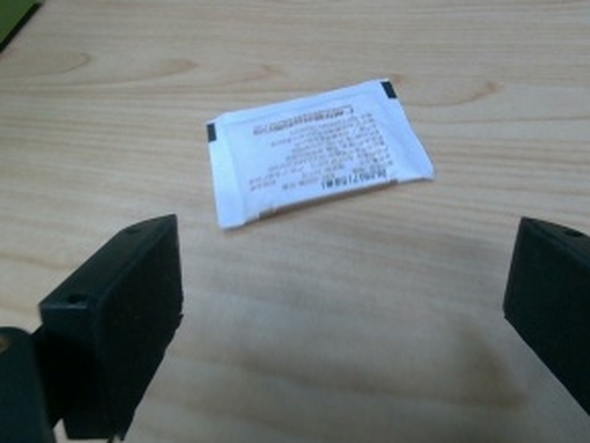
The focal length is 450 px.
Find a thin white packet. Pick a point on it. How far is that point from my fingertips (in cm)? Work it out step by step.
Where the fingertips would meet: at (334, 250), depth ≈ 11.2 cm
Thin white packet: at (305, 150), depth ≈ 14.8 cm
Forward = object depth - fingertip depth = 14.8 - 11.2 = 3.6 cm
Right of the fingertips ≈ -0.7 cm
Down from the fingertips ≈ -3.1 cm
Distance = sqrt(forward^2 + right^2 + down^2) = sqrt(3.6^2 + (-0.7)^2 + (-3.1)^2) = 4.8 cm
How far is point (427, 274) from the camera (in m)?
0.122
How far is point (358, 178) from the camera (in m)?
0.138
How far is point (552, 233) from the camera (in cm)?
8.3
